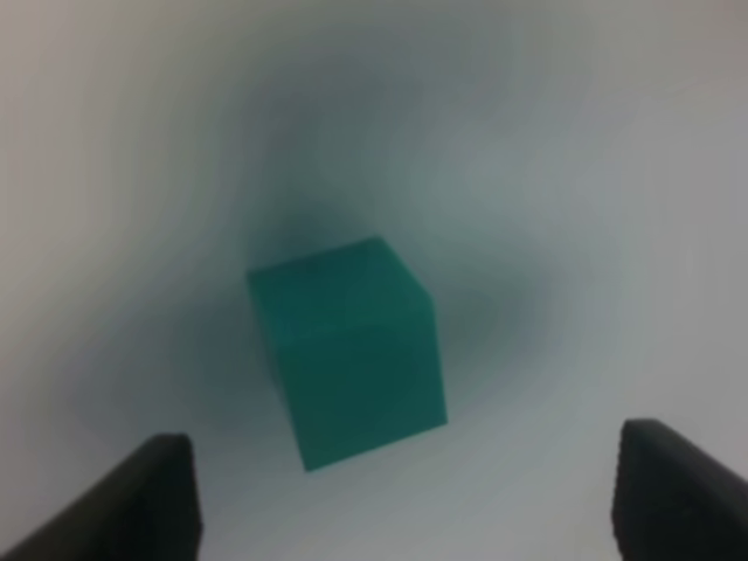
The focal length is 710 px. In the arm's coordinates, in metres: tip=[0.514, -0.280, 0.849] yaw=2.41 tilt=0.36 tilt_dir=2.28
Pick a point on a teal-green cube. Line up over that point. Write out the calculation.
Teal-green cube: pixel (346, 320)
Where the gripper would land: (259, 253)
Error right in the picture ≈ 0.014 m
Error up in the picture ≈ -0.006 m
Picture right, in the arm's axes = (cos(yaw), sin(yaw)) = (cos(2.41), sin(2.41)) = (-0.744, 0.668)
Picture up, in the arm's axes = (-sin(yaw), cos(yaw)) = (-0.668, -0.744)
Move = error right × picture right + error up × picture up = 0.014 × (-0.744, 0.668) + (-0.006) × (-0.668, -0.744) = (-0.006, 0.014) m
Goal = tip + move = (0.514, -0.280) + (-0.006, 0.014) = (0.508, -0.266) m
Length of the move = √((-0.006)² + 0.014²) = 0.015 m
Already lined up (within 0.02 m)? 0.015 < 0.02, so yes
